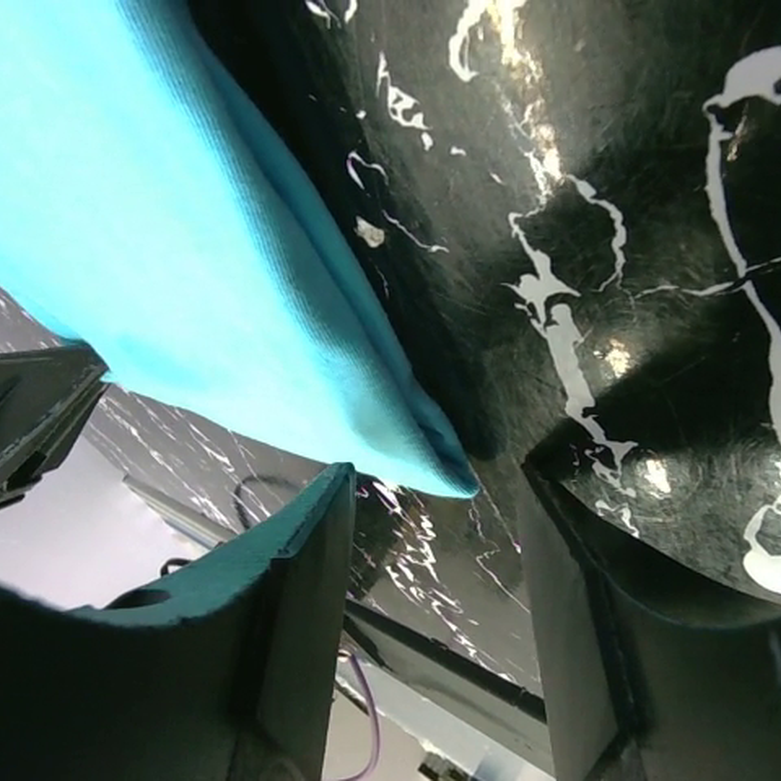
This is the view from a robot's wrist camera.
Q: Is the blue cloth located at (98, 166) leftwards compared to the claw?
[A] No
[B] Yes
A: B
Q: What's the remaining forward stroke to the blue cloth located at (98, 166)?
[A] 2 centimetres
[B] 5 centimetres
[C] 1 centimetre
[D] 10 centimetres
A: B
